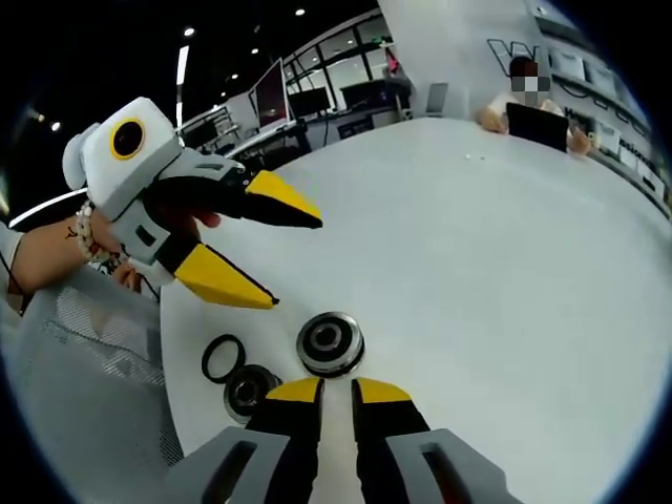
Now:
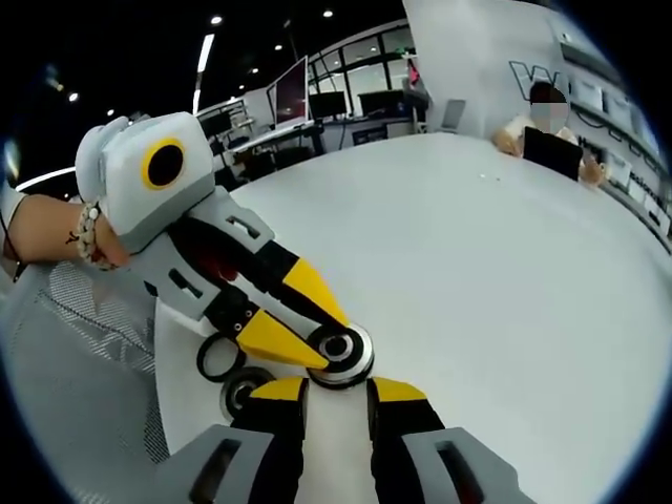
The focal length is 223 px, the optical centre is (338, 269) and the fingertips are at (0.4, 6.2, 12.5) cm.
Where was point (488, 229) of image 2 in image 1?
[475, 209]
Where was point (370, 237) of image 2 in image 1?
[357, 229]
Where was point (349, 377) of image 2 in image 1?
[339, 366]
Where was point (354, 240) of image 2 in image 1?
[342, 234]
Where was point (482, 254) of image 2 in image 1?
[469, 235]
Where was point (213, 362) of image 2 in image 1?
[217, 364]
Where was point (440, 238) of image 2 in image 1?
[426, 223]
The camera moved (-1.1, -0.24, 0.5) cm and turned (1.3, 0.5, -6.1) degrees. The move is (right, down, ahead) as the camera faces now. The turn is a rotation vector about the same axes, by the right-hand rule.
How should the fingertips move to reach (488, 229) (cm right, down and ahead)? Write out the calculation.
Match in image 1: (475, 209)
Lens distortion: too large to triangulate
Depth by eye ≈ 21.7 cm
Right of the camera ≈ 17.9 cm
Down from the camera ≈ -4.7 cm
Offset = (right, down, depth) − fingertips = (17.9, -4.7, 21.7) − (0.4, 6.2, 12.5) = (17.5, -10.9, 9.2) cm
Between the fingers? no
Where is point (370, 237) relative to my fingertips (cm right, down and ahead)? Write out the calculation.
Match in image 1: (357, 229)
Lens distortion: small
Without the rotation = (357, 229) rotated by (-1.3, -0.5, 6.1) degrees = (359, 236)
Shift in x = 359 − 370 = -11 px
Pixels from centre = 359 − 338 = 21 px
Depth = (focal length × move right − pixels from centre × move ahead) ÷ shift = (223 × (-1.1) − 21 × 0.5) ÷ (-11) = (-245.3 − 10.5) ÷ (-11) = -255.8 ÷ (-11) = 23.3 cm
Right of the camera = (x − centre x) × depth ÷ focal length = (370 − 338) × 23.3 ÷ 223 = 3.3 cm
Down from the camera = (y − centre y) × depth ÷ focal length = (237 − 269) × 23.3 ÷ 223 = -3.3 cm
Offset = (right, down, depth) − fingertips = (3.3, -3.3, 23.3) − (0.4, 6.2, 12.5) = (2.9, -9.5, 10.8) cm
Between the fingers? no
